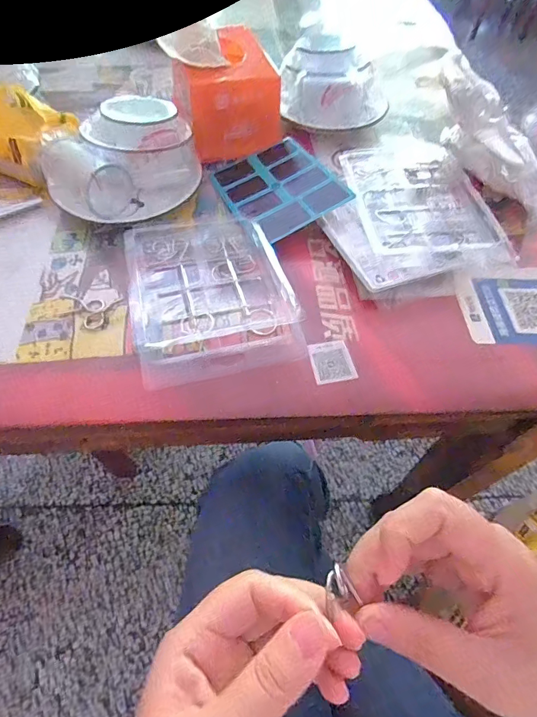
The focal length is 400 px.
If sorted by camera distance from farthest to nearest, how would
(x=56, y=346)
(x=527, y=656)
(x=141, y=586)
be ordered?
(x=141, y=586) > (x=56, y=346) > (x=527, y=656)

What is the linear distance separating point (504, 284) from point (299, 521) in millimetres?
761

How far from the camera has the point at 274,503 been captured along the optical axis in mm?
996

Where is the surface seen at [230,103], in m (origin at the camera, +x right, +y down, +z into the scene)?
(-0.042, -0.281, 0.442)

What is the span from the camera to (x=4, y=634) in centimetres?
81.9

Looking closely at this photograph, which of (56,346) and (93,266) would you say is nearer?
(56,346)

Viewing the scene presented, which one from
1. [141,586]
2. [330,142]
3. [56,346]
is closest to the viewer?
[56,346]

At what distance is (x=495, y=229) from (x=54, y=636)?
41.21 inches

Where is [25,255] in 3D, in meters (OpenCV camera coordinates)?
(-0.235, -0.099, 0.386)

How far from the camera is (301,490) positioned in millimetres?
1004

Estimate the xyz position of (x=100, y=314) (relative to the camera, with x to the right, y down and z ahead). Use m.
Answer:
(-0.147, -0.038, 0.350)

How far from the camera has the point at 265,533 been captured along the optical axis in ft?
3.183

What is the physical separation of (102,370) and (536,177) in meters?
0.454

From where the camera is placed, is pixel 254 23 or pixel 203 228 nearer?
pixel 203 228

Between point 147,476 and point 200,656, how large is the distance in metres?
0.883

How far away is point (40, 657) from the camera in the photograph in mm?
800

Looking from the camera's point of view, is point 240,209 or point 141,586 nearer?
point 240,209

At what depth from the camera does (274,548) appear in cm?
95.3

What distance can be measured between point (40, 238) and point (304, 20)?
65.8 centimetres

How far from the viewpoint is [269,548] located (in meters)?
0.954

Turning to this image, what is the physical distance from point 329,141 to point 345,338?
30.2 centimetres

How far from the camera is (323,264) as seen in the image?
1.315 ft

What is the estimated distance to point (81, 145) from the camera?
0.393 m
